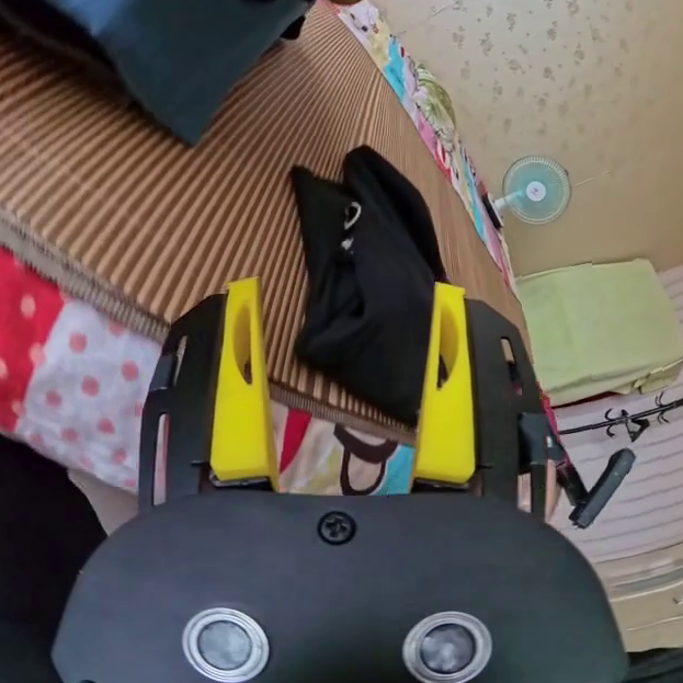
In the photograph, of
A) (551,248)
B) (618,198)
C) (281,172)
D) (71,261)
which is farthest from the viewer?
(551,248)

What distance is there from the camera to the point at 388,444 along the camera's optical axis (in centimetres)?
34.0

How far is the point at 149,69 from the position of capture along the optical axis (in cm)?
13.0

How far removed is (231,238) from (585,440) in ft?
9.945

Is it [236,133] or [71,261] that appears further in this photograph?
[236,133]

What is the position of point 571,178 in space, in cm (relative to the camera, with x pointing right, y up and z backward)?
(155.4, 102.1, -152.1)

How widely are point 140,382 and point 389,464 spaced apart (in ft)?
0.876

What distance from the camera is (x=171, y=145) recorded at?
187mm

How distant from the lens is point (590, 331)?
2021mm

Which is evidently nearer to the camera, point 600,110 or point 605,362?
point 600,110

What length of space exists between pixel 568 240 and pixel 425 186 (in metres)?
2.099

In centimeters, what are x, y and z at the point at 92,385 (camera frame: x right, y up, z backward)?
(-13.8, -3.0, -14.2)

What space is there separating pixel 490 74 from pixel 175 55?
1.786 metres

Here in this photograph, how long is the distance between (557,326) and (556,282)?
42.2cm

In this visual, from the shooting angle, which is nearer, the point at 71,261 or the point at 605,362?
the point at 71,261

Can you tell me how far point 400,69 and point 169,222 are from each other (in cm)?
133.7

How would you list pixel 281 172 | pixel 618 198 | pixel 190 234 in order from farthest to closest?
pixel 618 198
pixel 281 172
pixel 190 234

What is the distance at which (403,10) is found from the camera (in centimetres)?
90.6

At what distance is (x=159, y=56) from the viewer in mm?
128

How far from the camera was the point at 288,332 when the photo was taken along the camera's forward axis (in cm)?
25.5

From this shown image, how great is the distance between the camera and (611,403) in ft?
6.652

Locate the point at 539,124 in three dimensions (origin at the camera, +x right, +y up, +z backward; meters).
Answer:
(1.179, 1.217, -1.282)

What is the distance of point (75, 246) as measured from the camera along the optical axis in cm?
13.1
